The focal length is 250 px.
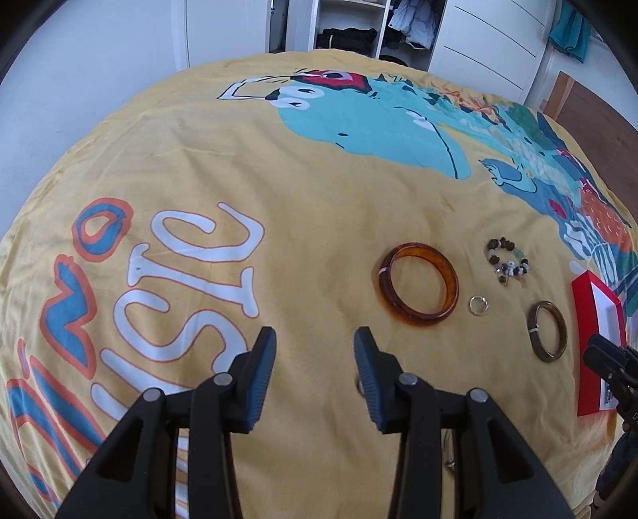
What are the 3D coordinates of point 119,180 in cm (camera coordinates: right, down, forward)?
(-25.1, -11.3, 22.2)

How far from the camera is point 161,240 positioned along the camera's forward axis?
0.600 feet

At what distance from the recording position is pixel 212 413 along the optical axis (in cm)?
6.1

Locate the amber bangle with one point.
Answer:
(449, 280)

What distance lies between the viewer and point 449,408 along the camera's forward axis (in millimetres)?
66

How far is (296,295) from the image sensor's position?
176mm

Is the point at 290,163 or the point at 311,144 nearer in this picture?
the point at 290,163

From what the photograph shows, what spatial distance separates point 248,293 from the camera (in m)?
0.171

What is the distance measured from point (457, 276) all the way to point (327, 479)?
7.85 inches

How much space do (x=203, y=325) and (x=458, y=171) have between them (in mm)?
372

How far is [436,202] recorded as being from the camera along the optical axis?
0.809ft

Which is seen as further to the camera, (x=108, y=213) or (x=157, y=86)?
(x=157, y=86)

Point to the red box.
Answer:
[586, 383]

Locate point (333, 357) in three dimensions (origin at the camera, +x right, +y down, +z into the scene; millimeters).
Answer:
(12, 59, 156)

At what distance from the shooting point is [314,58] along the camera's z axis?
0.618 metres

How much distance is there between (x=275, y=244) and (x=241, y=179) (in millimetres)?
90

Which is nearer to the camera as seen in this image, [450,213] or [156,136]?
[450,213]

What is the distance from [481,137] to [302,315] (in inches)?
21.94

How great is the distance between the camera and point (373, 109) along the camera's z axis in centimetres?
37.9
